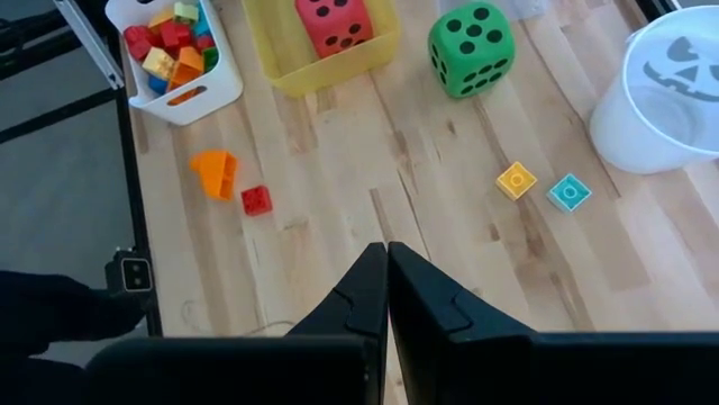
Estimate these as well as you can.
Q1. please estimate depth for the green die @ column 470, row 41
Answer in cm.
A1. 40.9

Q2. Which one is deeper in the image, the yellow plastic block @ column 158, row 65 or the small yellow block @ column 515, row 181?
A2. yellow plastic block

Q3. Give the depth of the teal block @ column 570, row 192 relative to the camera. Answer in cm.
A3. 41.4

Q4. Give your best guess for how wide the teal block @ column 570, row 192 is. Answer in cm.
A4. 3.9

